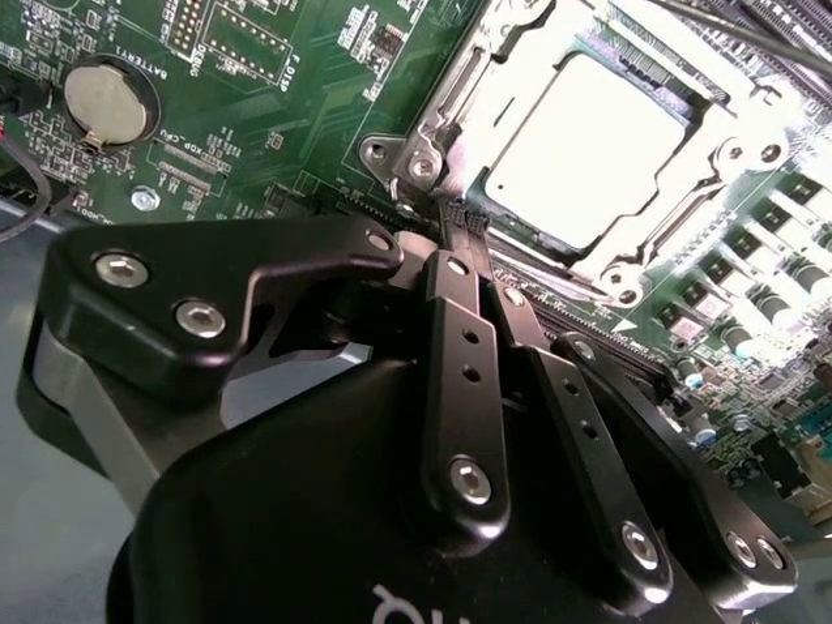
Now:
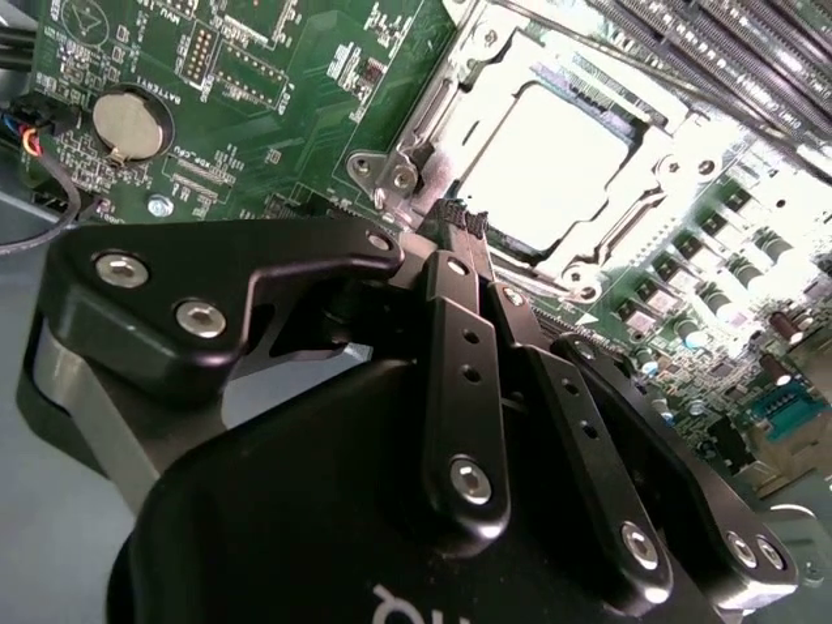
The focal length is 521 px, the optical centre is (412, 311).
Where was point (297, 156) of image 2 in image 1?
[301, 140]
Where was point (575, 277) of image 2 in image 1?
[615, 279]
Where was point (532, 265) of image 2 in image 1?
[567, 265]
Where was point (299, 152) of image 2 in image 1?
[305, 135]
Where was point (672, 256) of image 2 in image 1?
[723, 255]
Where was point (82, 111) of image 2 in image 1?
[53, 88]
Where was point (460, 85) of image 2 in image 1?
[492, 56]
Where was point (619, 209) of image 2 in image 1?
[670, 201]
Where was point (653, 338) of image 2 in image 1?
[697, 347]
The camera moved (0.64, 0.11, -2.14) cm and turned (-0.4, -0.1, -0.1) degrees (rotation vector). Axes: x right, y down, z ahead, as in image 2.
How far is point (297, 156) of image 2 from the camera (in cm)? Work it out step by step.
Same point in image 1: (301, 140)
Lens distortion: small
Corrected for the turn = (301, 140) rotated by (0.4, 0.1, 0.1) degrees = (302, 136)
Parallax in y = 136 − 156 = -20 px
Pixels from centre = 136 − 311 = -175 px
Depth = (focal length × move down − pixels from centre × move ahead) ÷ parallax = (521 × 0.11 − (-175) × (-2.14)) ÷ (-20) = (57.31 − 374.5) ÷ (-20) = -317.19 ÷ (-20) = 15.9 cm
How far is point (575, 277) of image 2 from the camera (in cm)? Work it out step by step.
Same point in image 1: (615, 279)
Lens distortion: small
Corrected for the turn = (615, 279) rotated by (0.4, 0.1, 0.1) degrees = (616, 276)
Parallax in x = 616 − 575 = 41 px
Pixels from centre = 616 − 412 = 204 px
Depth = (focal length × move right − pixels from centre × move ahead) ÷ parallax = (521 × 0.64 − 204 × (-2.14)) ÷ 41 = (333.44 − (-436.56)) ÷ 41 = 770 ÷ 41 = 18.8 cm
